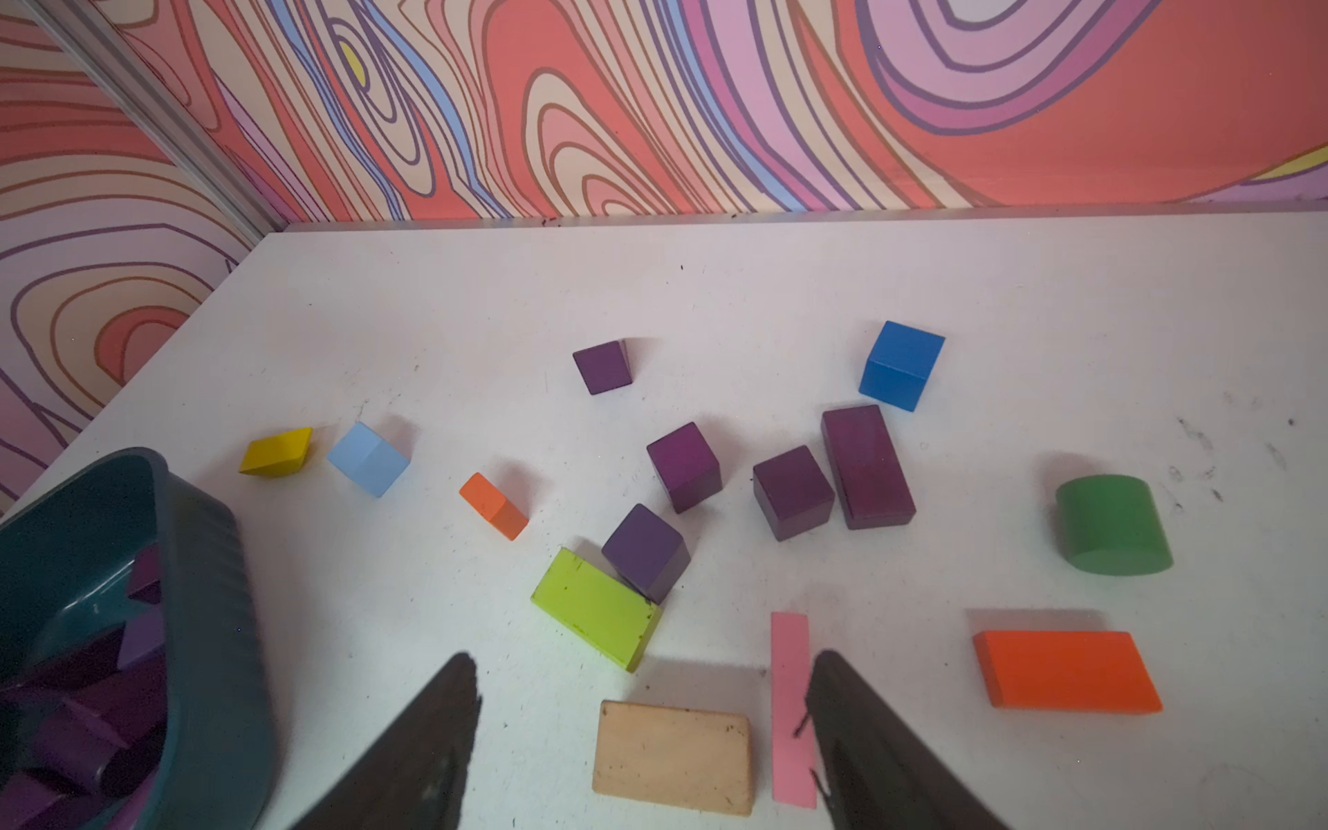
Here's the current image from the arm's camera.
After turning the picture upside down, would the plain wooden block at (676, 759) end up nearer the bottom edge than the lime block at (596, 606)? Answer: no
If you convert top-origin pixel y to y-up coordinates using y' = height - y, which has the smaller y', the purple cuboid or the lime block at (596, 606)? Answer: the lime block
Is it false that the purple cuboid sits left of the photo's centre? Answer: yes
